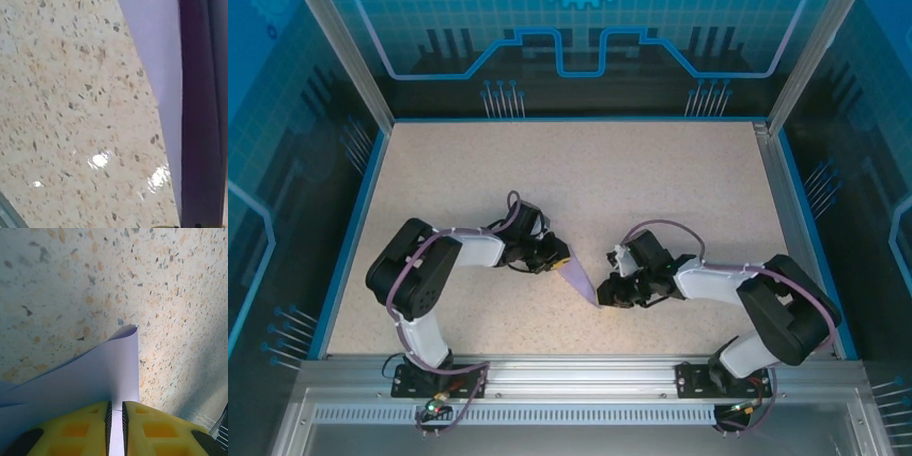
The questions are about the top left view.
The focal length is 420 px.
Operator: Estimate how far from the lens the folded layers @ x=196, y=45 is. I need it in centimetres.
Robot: The distance between the lens and the folded layers @ x=196, y=45 is 9.0 cm.
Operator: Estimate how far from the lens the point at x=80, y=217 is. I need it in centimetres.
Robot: The distance between the lens and the point at x=80, y=217 is 18.7 cm.
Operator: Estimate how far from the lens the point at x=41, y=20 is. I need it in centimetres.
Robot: The distance between the lens and the point at x=41, y=20 is 16.5 cm.
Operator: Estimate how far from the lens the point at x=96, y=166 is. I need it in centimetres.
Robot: The distance between the lens and the point at x=96, y=166 is 16.1 cm.
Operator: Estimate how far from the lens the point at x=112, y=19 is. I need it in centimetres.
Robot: The distance between the lens and the point at x=112, y=19 is 12.7 cm.
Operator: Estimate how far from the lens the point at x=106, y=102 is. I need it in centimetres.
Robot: The distance between the lens and the point at x=106, y=102 is 14.4 cm.
